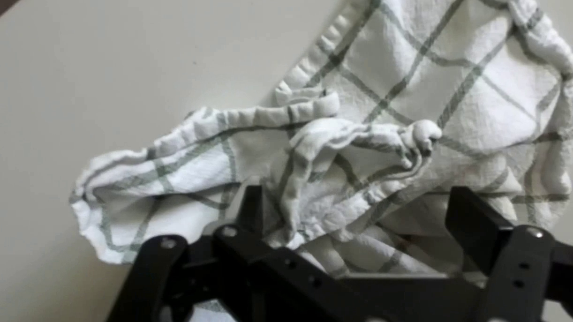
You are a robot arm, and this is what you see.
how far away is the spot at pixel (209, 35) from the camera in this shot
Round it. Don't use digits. Eighteen centimetres
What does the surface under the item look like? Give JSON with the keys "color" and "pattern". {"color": "off-white", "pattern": "plain"}
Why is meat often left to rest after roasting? Resting lets the meat hold on to more of its juices when it is cut.
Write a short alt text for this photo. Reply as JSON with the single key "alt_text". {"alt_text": "A crumpled white cloth with a dark checked pattern lies in front of a black robotic gripper."}
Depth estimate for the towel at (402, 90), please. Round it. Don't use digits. Nineteen centimetres
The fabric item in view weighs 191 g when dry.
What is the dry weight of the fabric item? 191 g
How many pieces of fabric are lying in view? There is one piece of fabric in view.
